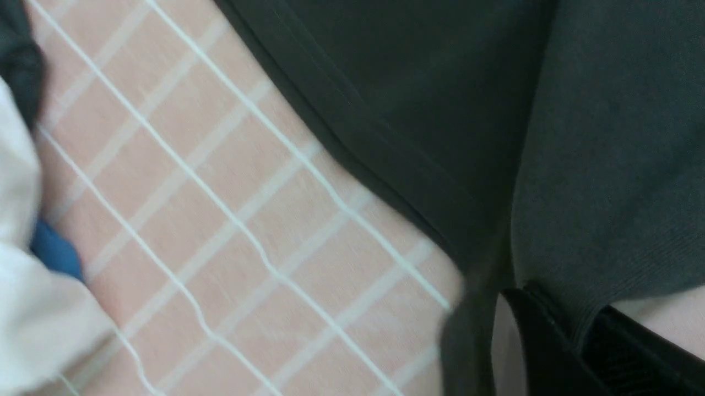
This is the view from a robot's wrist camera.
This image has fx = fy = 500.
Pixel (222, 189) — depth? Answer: The camera is 25.4 cm from pixel (222, 189).
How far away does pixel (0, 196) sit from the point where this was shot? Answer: It's about 22.5 cm away.
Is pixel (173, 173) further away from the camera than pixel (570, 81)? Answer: yes
